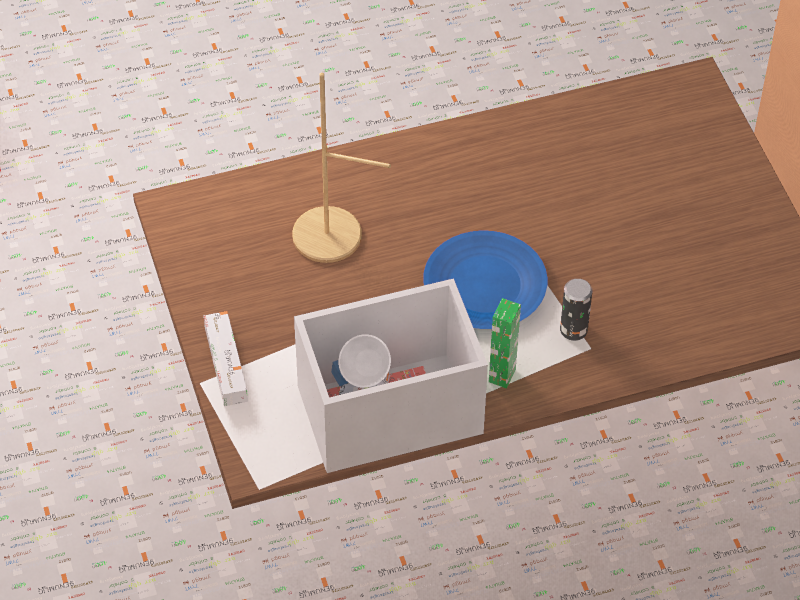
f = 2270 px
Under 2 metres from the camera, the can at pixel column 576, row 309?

No.

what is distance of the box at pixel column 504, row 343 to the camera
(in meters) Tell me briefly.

4.13 metres.

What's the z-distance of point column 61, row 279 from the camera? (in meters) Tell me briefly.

The depth is 5.39 metres.

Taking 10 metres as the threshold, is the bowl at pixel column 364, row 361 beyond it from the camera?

No.

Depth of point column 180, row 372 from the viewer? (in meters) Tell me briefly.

Depth: 5.23 metres.

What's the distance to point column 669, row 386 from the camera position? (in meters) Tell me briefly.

Roughly 4.25 metres.

